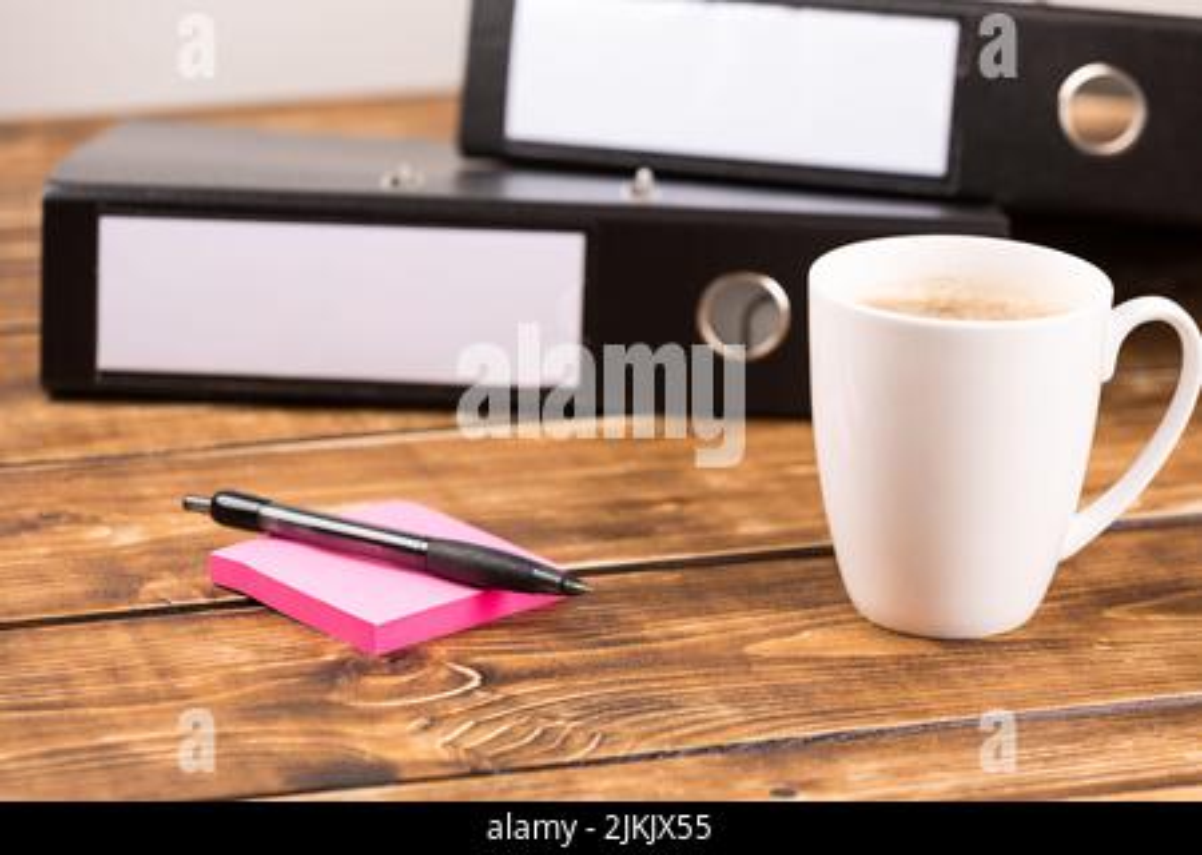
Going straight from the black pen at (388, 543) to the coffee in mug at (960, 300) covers 0.186 meters.
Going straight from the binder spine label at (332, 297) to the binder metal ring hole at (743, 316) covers 0.144 meters.
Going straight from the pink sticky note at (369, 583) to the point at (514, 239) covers 0.191 meters.
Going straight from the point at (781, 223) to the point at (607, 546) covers 0.151 meters.
